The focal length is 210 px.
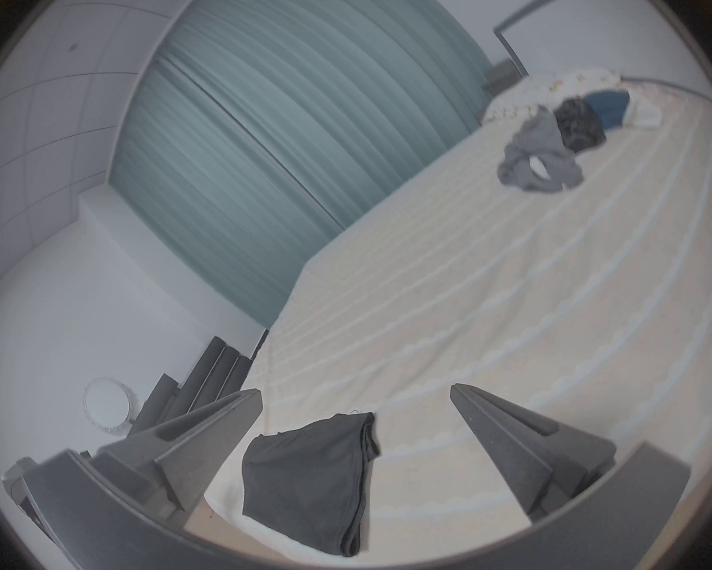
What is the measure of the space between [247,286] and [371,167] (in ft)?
5.647

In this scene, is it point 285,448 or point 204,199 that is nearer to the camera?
point 285,448

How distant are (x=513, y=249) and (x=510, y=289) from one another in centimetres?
8.7

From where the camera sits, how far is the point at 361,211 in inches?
61.64

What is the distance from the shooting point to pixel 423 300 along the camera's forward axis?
39.1 centimetres

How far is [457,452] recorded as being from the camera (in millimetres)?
176

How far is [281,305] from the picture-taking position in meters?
2.231

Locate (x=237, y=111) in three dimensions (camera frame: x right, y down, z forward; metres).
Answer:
(-0.872, -1.293, 1.133)

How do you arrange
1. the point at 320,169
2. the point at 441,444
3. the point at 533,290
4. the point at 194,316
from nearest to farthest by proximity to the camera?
the point at 441,444 → the point at 533,290 → the point at 320,169 → the point at 194,316

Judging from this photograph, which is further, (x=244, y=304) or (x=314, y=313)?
(x=244, y=304)

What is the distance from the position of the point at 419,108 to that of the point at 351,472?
1.752m

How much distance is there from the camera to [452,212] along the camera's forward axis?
0.533 metres

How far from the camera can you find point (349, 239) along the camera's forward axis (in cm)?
113.4

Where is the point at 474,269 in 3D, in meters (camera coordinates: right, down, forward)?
(0.214, -0.029, 0.347)

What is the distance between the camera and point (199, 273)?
2.048m

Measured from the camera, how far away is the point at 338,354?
1.521 ft

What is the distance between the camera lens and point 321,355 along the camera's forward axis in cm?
51.0

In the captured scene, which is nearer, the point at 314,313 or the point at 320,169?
the point at 314,313

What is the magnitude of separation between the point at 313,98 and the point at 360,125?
381mm

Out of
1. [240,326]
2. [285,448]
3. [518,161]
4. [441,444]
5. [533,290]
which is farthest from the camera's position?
[240,326]

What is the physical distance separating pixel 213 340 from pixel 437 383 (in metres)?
2.393

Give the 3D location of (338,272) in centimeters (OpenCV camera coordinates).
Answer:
(-7.0, -5.0, 84.7)

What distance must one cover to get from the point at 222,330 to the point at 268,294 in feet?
2.197
